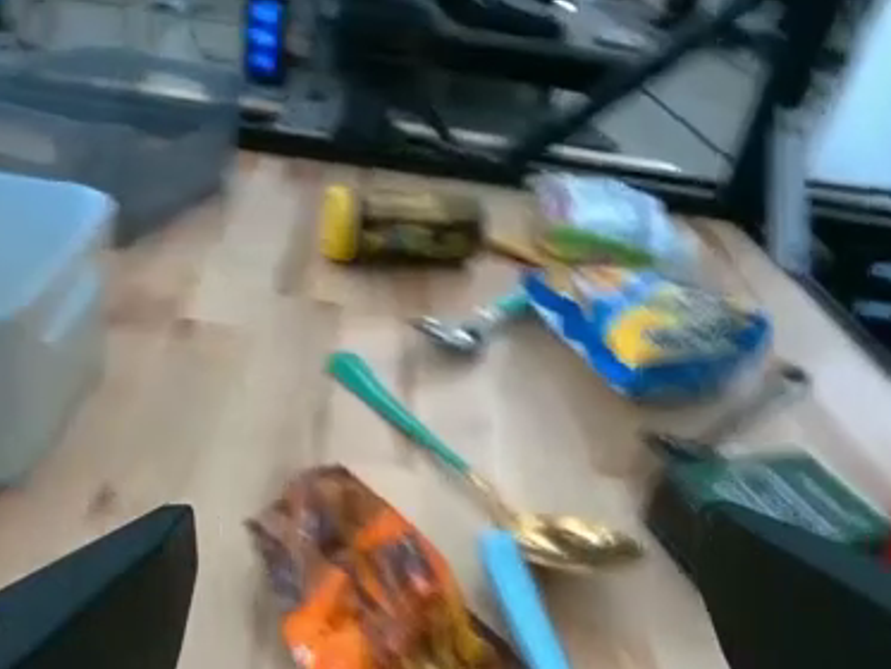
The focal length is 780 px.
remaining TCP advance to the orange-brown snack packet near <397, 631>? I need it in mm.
The orange-brown snack packet near <397, 631> is 113 mm ahead.

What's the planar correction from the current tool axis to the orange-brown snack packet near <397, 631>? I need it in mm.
The alignment correction needed for the orange-brown snack packet near <397, 631> in the gripper's frame is 5 mm left and 100 mm down.

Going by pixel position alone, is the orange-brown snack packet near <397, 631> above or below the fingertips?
In the image, the orange-brown snack packet near <397, 631> is below the fingertips.

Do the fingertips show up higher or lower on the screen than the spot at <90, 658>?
The fingertips are higher in the picture.

